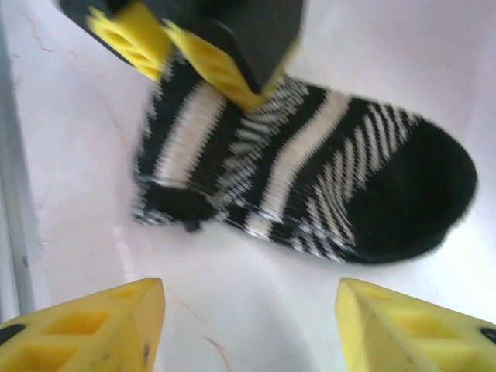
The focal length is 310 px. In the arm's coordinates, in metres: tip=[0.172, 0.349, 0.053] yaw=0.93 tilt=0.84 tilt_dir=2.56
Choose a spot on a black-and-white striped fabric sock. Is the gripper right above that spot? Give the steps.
Black-and-white striped fabric sock: pixel (336, 176)
Where the gripper would land: (256, 297)
Gap right in the image ≈ 0.036 m
Gap up in the image ≈ 0.048 m
Image right, in the arm's axes = (cos(yaw), sin(yaw)) = (cos(0.93), sin(0.93)) = (0.598, 0.802)
Image up, in the arm's axes = (-sin(yaw), cos(yaw)) = (-0.802, 0.598)
Move = gap right × image right + gap up × image up = 0.036 × (0.598, 0.802) + 0.048 × (-0.802, 0.598) = (-0.017, 0.058) m
Target = tip + move = (0.172, 0.349) + (-0.017, 0.058) = (0.155, 0.407) m
Distance to move = √((-0.017)² + 0.058²) = 0.060 m
Lined up (within 0.02 m)? 0.060 ≥ 0.02, so no
